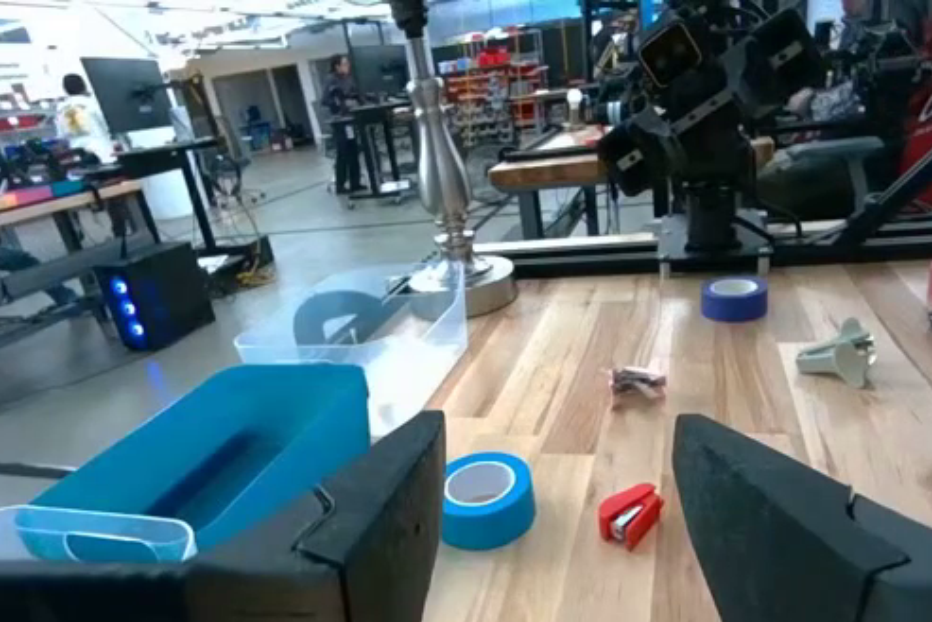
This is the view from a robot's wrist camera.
1. Does the blue tape roll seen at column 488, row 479 appear to the left or to the right of the red stapler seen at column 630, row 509 in the frame?
left
2. Would a 50 millimeters gap between the fingers be too small for the red stapler? True or false?
False
